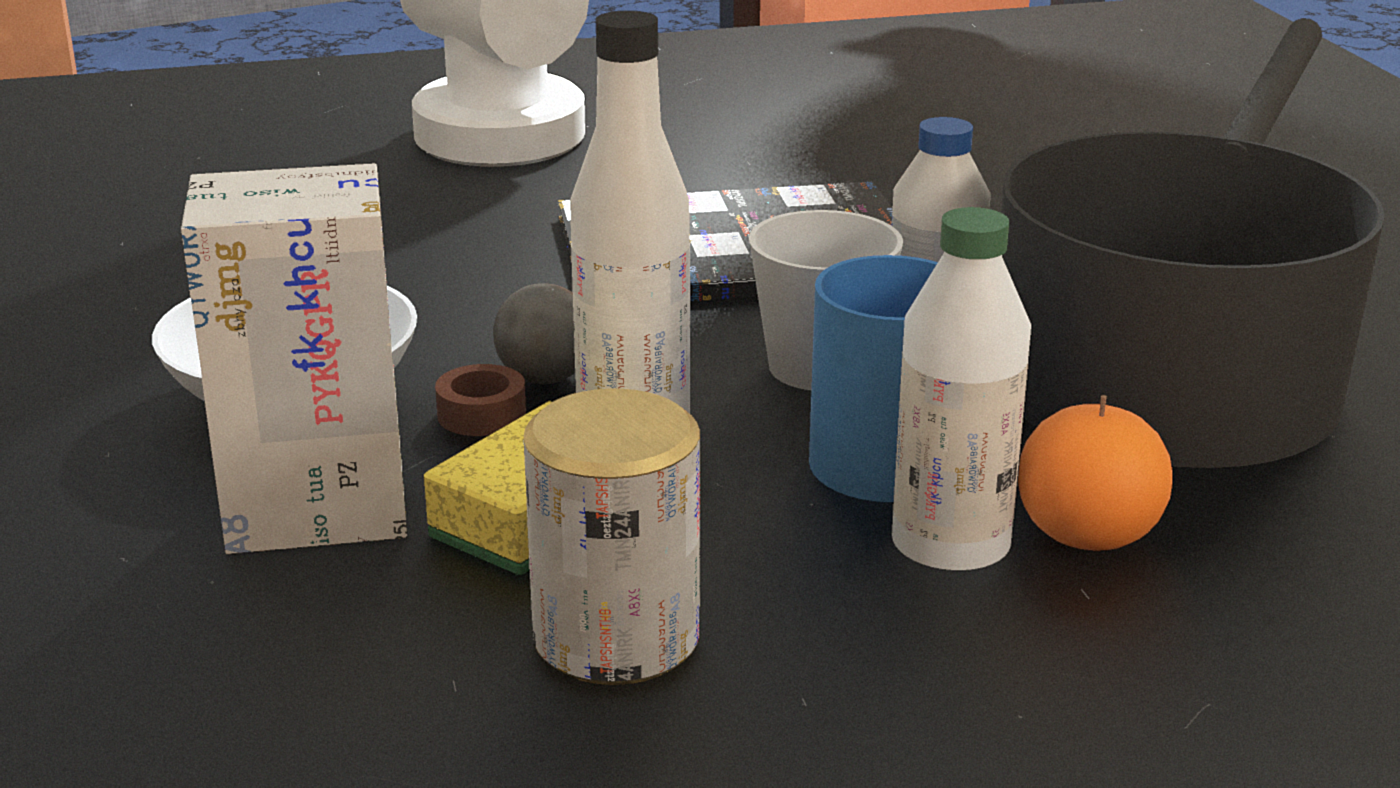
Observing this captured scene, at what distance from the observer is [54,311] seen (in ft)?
3.724

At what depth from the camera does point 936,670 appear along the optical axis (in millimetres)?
808

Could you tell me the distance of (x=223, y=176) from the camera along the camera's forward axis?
2.842 ft

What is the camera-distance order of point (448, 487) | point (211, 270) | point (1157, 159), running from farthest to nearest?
point (1157, 159) → point (448, 487) → point (211, 270)

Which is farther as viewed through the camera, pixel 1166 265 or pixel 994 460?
pixel 1166 265

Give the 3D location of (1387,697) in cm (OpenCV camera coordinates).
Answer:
(29.4, 13.0, 79.1)

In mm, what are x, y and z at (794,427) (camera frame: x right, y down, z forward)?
(51, 18, 1005)

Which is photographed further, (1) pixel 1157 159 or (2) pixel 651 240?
(1) pixel 1157 159

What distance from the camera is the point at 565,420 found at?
30.69 inches

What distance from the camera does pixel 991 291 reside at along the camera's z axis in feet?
2.708

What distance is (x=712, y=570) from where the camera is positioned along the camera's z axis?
0.878 metres

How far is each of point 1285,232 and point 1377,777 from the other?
417 millimetres

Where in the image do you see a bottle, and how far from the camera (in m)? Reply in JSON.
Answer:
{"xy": [630, 228], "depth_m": 0.901}

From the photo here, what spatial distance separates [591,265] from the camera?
36.08 inches

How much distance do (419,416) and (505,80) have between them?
1.371 feet

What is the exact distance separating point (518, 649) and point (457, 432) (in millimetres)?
205

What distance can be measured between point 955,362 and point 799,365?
0.215m

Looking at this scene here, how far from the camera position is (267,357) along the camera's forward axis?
0.846m
